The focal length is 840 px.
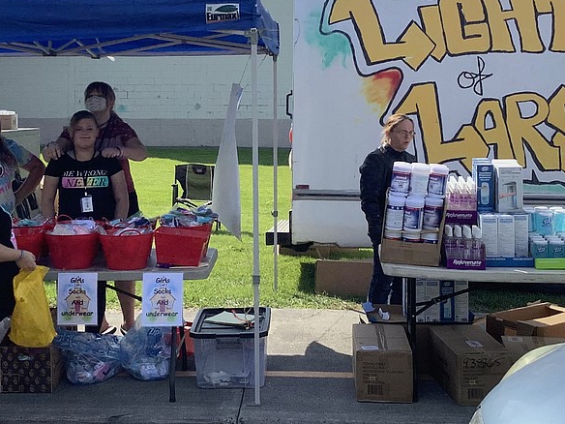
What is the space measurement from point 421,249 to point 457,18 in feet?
12.2

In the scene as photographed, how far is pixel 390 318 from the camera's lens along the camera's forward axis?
19.1 ft

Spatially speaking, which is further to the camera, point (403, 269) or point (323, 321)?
point (323, 321)

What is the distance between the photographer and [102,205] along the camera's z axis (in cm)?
569

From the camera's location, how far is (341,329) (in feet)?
22.0

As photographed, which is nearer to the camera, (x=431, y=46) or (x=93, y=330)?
(x=93, y=330)

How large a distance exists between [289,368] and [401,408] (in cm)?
97

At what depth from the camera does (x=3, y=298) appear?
403 cm

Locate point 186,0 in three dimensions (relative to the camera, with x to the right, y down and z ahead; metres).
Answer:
(-0.53, -1.16, 4.53)

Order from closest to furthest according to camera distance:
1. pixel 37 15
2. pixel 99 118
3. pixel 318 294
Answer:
pixel 37 15
pixel 99 118
pixel 318 294

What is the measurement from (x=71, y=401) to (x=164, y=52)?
290cm

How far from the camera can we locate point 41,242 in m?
4.98

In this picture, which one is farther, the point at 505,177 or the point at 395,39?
the point at 395,39

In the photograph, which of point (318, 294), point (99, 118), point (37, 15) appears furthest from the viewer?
point (318, 294)

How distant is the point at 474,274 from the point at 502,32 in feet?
12.5

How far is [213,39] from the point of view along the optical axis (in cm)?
589

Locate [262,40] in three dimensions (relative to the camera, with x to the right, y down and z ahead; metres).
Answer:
(-0.12, -1.07, 5.17)

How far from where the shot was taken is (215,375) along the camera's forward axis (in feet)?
17.3

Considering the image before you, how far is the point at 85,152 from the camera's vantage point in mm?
5639

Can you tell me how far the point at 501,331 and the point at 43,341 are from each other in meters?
2.87

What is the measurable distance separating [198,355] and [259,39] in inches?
77.9

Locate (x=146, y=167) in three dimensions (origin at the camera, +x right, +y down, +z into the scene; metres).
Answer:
(-3.12, -1.01, 19.06)

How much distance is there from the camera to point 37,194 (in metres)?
7.41
